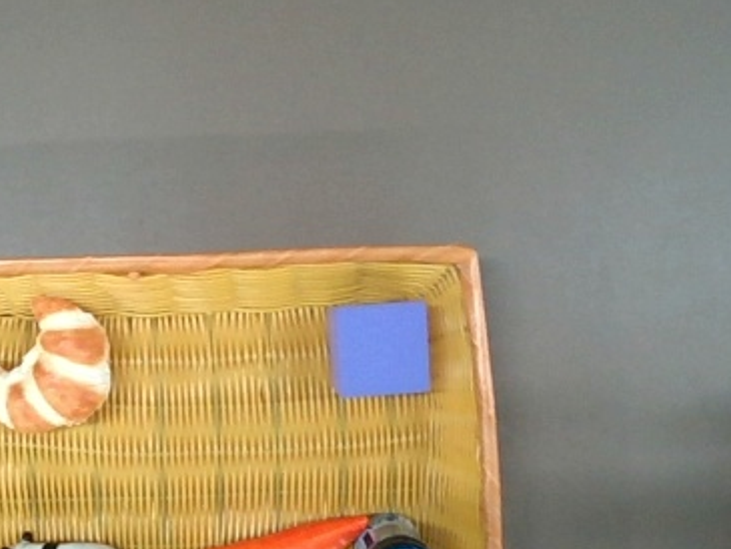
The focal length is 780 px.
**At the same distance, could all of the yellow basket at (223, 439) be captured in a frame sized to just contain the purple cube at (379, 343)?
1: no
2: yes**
1

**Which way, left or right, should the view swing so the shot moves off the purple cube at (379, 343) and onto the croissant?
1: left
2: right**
1

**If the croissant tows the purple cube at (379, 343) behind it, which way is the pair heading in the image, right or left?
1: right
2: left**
2

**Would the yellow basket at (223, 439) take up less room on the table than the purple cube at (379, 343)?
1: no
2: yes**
1

